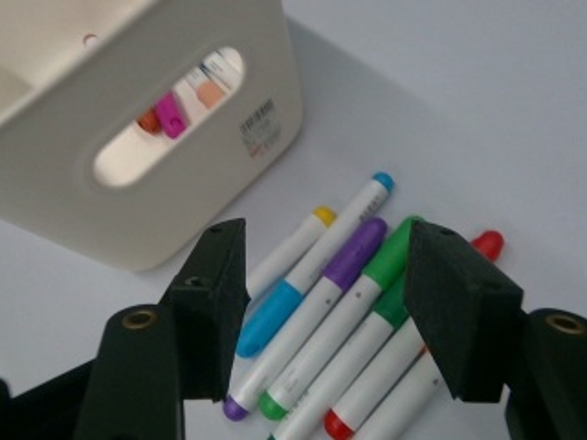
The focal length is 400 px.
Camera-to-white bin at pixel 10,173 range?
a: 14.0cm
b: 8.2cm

a

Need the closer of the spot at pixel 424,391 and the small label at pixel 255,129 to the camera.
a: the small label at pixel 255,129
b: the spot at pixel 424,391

b

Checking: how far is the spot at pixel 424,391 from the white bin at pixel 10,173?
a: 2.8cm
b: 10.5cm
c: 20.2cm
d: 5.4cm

c

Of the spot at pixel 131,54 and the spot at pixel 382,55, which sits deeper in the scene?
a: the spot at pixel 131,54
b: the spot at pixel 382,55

b

